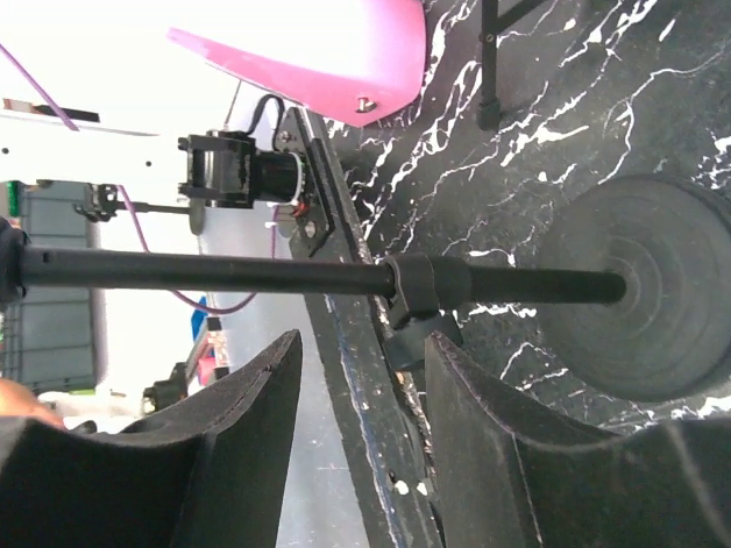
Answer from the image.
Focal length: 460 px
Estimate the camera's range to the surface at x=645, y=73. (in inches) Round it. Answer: 9
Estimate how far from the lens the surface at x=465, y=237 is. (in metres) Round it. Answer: 0.35
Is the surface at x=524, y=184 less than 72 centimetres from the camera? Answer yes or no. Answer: yes
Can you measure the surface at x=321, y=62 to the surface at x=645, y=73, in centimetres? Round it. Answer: 22
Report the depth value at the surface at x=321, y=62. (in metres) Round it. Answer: 0.35
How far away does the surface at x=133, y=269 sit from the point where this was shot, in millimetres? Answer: 139
